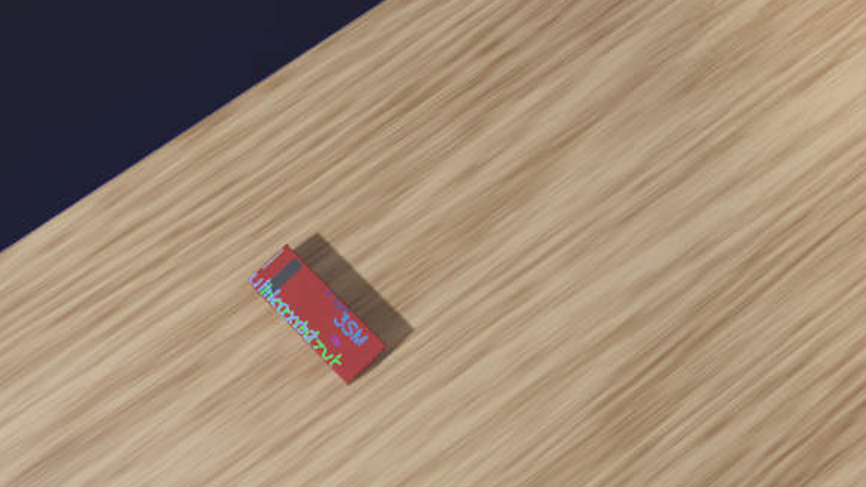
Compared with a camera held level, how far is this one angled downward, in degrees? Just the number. 75
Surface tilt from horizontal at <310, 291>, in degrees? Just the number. 0
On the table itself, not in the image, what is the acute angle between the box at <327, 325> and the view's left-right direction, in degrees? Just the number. 44
